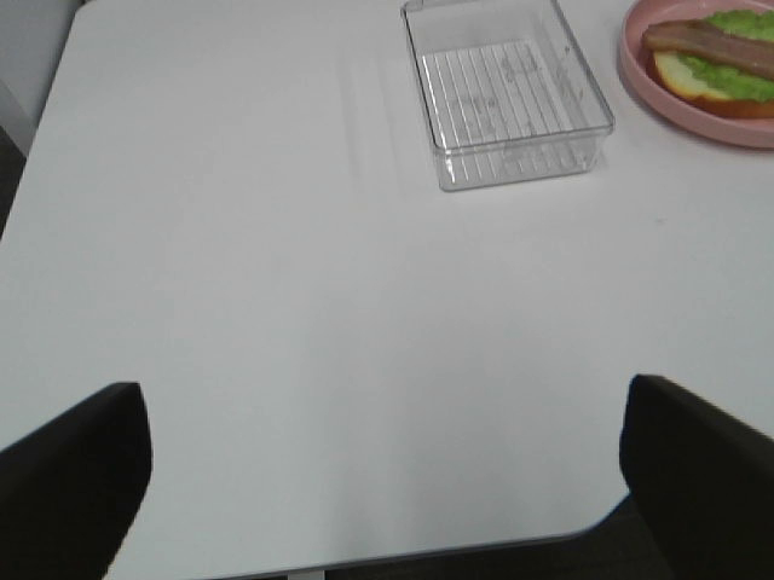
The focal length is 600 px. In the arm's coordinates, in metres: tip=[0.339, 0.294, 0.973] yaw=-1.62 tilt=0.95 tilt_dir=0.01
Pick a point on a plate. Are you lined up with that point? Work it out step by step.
Plate: at (738, 132)
Where the gripper would land, going straight down: (406, 570)
Error right in the image ~ 0.255 m
Error up in the image ~ 0.293 m
Image right, in the arm's axes = (cos(yaw), sin(yaw)) = (cos(-1.62), sin(-1.62)) = (-0.049, -0.999)
Image up, in the arm's axes = (-sin(yaw), cos(yaw)) = (0.999, -0.049)
Move = error right * image right + error up * image up = 0.255 * (-0.049, -0.999) + 0.293 * (0.999, -0.049) = (0.280, -0.269) m
Target = tip + move = (0.339, 0.294) + (0.280, -0.269) = (0.619, 0.025) m
Distance to move = sqrt(0.280**2 + (-0.269)**2) = 0.388 m
Lined up (within 0.02 m)? 0.388 >= 0.02, so no
